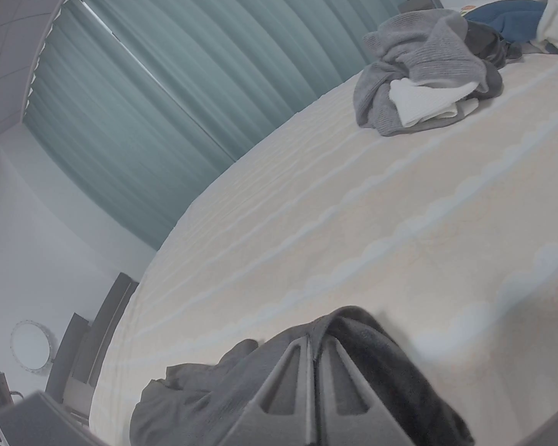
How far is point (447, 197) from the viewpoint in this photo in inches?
4.56

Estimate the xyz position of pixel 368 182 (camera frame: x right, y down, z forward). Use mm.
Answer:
(92, -44, 194)

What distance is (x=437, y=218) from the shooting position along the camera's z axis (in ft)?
0.37

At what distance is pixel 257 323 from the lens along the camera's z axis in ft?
0.56

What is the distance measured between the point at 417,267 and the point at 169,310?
42.2 centimetres

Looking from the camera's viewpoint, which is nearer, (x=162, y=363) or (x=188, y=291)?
(x=162, y=363)

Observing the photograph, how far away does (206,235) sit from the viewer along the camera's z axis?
1.630 feet

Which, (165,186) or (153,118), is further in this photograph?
(165,186)

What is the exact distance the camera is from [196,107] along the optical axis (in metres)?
1.33

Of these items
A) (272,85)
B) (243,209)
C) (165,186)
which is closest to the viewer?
(243,209)

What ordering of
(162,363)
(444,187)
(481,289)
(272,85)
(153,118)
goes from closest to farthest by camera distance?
1. (481,289)
2. (444,187)
3. (162,363)
4. (272,85)
5. (153,118)

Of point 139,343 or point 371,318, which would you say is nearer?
point 371,318

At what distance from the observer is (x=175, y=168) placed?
1642mm

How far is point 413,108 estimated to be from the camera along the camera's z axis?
0.18 metres

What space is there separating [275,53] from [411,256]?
1488 mm

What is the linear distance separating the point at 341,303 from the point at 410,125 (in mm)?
211

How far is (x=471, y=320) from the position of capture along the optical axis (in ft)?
0.21

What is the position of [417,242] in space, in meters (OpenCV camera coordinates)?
(0.093, 0.012, 0.114)

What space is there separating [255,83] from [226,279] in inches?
54.90

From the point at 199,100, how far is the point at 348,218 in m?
1.56

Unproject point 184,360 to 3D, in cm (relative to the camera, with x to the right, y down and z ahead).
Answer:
(-12.6, 17.0, 21.0)

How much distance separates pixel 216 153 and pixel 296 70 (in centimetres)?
84.4

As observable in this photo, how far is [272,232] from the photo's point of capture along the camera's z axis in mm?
262
